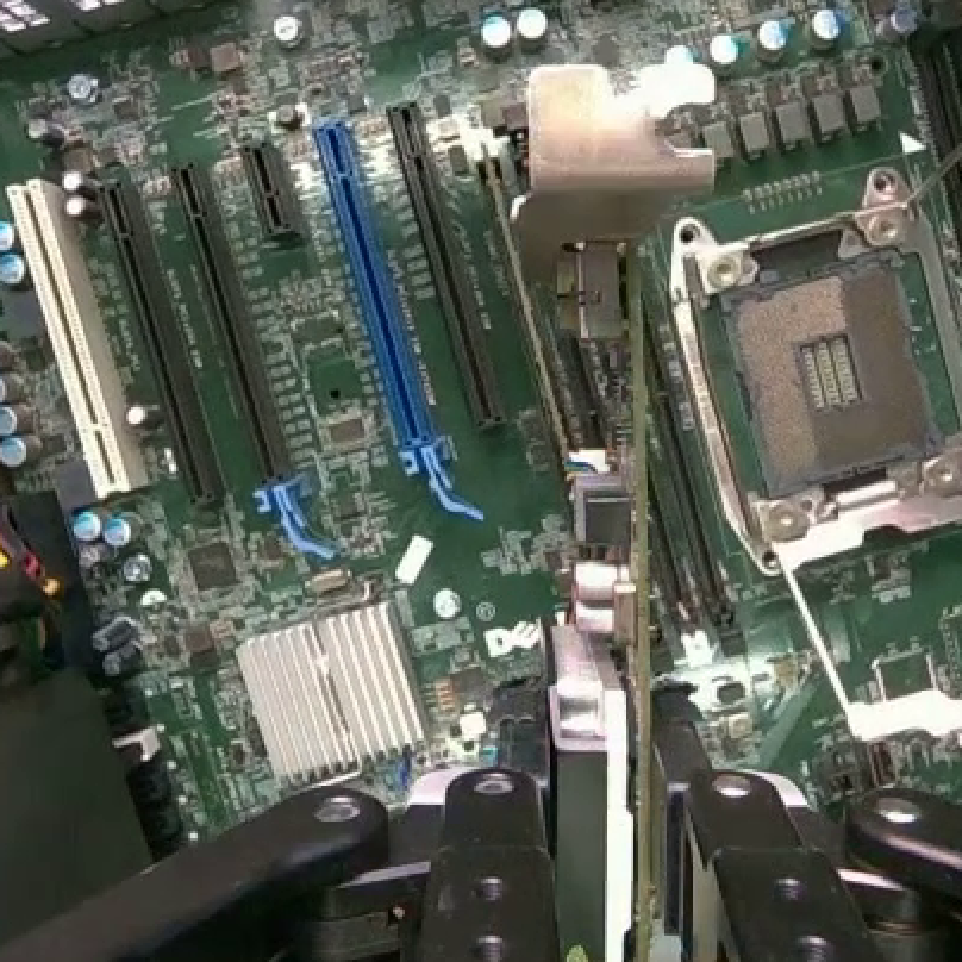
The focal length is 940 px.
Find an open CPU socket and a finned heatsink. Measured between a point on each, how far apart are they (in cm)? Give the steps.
Open CPU socket: at (825, 363), depth ≈ 26.1 cm
Finned heatsink: at (329, 694), depth ≈ 26.0 cm
Gap across the image ≈ 16.6 cm
Depth gap = 26.1 - 26.0 = 0.1 cm
Straight-line distance = sqrt(gap across the image^2 + depth gap^2) = sqrt(16.6^2 + 0.1^2) = 16.6 cm
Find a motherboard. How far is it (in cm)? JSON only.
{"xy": [351, 398], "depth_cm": 26.3}
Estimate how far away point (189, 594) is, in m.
0.266
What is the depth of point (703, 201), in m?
0.260
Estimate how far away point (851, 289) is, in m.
0.259
